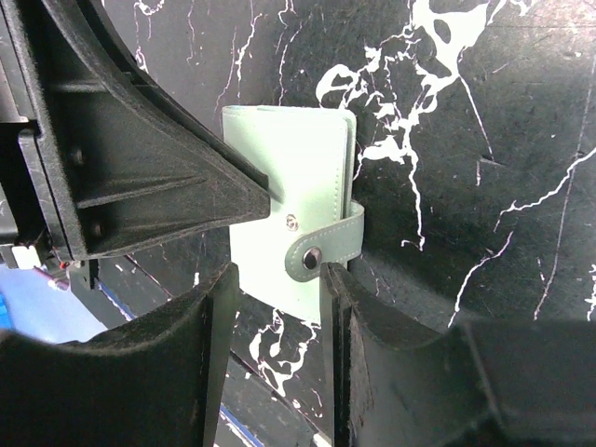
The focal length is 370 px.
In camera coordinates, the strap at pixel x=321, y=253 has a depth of 0.158 metres.
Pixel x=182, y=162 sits 0.147 metres from the camera.
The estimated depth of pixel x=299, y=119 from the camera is 0.158 metres.
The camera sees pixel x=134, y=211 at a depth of 0.151 metres.
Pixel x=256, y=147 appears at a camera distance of 0.178 metres.
